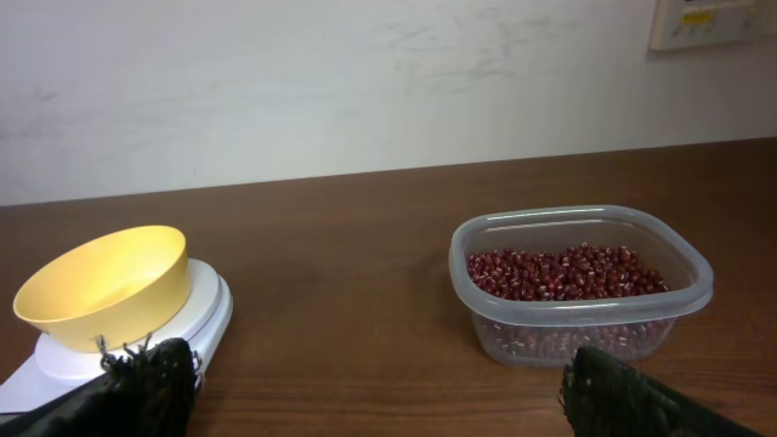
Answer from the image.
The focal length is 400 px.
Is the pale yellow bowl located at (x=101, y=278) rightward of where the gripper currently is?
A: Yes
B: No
B
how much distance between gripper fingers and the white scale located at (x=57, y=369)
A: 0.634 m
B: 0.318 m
B
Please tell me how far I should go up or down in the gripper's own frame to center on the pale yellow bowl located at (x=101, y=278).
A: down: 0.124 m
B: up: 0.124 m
A
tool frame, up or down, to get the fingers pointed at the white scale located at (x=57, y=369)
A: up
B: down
B
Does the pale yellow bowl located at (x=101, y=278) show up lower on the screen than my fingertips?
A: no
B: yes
A
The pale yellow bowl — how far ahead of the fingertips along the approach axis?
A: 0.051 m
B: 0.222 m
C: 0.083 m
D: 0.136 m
B
